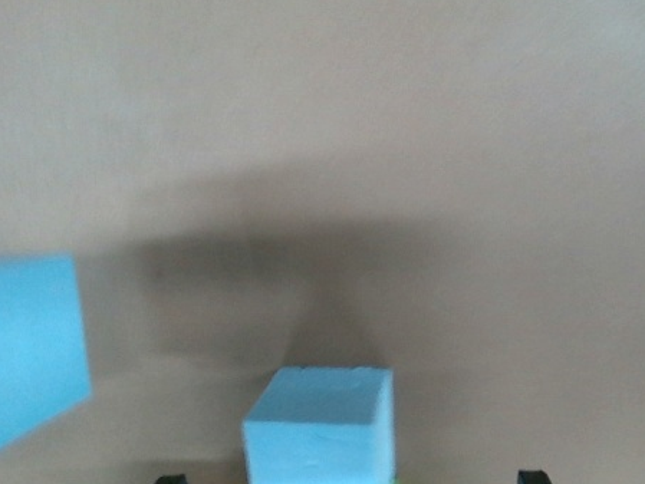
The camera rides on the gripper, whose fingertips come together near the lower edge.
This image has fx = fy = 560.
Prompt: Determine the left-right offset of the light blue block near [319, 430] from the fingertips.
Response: 1.8 centimeters left

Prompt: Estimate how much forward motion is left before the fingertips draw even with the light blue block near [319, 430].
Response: about 6.3 centimeters

